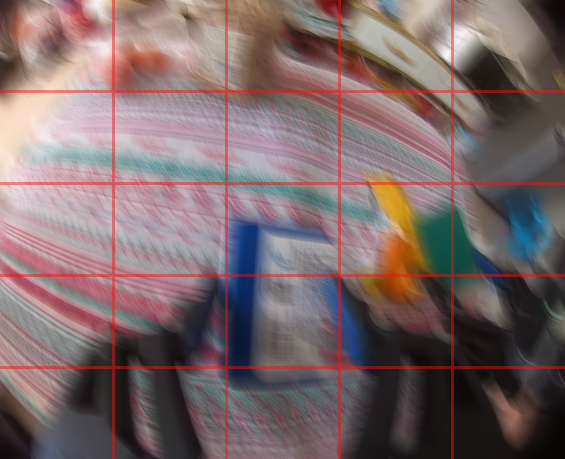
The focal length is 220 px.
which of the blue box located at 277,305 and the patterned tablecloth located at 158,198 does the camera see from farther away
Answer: The patterned tablecloth
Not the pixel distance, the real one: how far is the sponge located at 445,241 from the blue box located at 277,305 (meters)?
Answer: 0.191 m
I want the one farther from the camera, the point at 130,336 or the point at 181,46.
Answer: The point at 181,46
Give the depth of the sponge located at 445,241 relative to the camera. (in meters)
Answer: 0.184 m
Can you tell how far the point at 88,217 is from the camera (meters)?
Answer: 0.140 m
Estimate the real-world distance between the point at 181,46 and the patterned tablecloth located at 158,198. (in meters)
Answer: 0.235 m
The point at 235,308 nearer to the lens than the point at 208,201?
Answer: Yes
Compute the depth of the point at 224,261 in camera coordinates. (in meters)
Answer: 0.168 m
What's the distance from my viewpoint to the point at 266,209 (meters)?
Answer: 0.190 m
